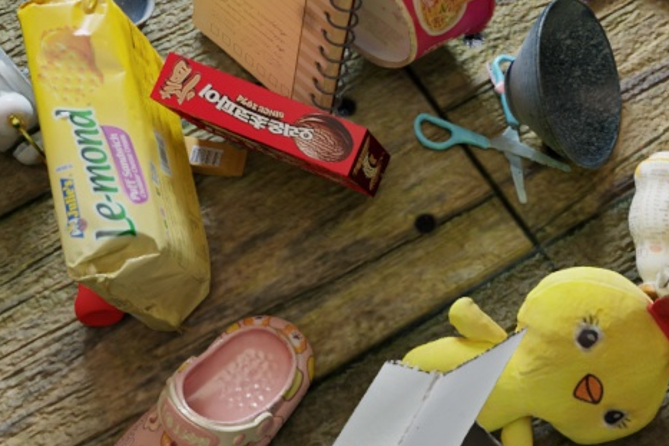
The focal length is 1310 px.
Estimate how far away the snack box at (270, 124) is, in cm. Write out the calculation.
Edges: (157, 76), (386, 169)
Real size ≈ 18.4 cm
Size in the image = √((386 - 157)² + (169 - 76)²) = 247 px
Distance from the camera = focal length · real size / size in the image = 1310 · 18.4 / 247 = 97.6 cm
